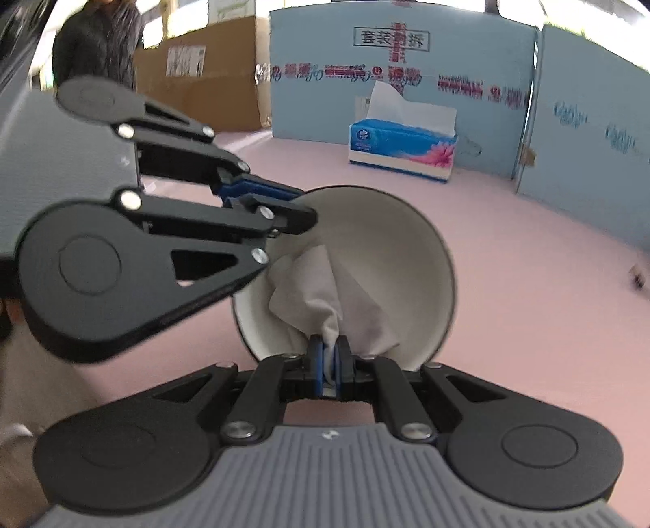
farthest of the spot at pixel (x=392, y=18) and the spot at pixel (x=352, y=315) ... spot at pixel (x=392, y=18)
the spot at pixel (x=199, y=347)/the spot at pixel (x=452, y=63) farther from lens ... spot at pixel (x=452, y=63)
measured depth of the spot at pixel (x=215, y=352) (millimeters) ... 178
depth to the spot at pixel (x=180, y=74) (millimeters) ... 561
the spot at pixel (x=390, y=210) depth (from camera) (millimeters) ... 147
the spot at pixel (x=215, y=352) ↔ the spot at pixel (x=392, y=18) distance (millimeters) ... 521
